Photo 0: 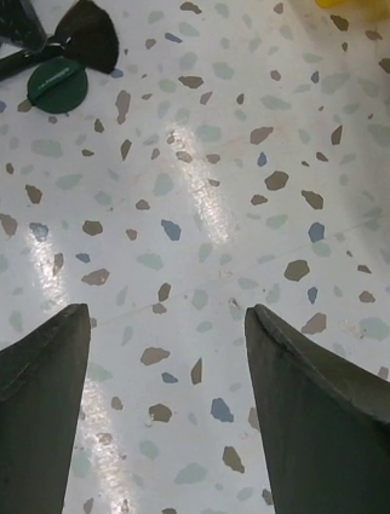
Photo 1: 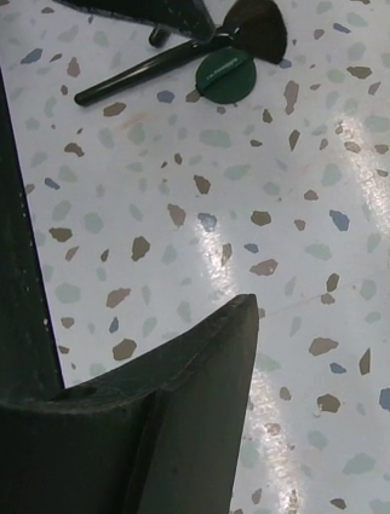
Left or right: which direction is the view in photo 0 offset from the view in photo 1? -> right
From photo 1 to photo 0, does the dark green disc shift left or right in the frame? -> left
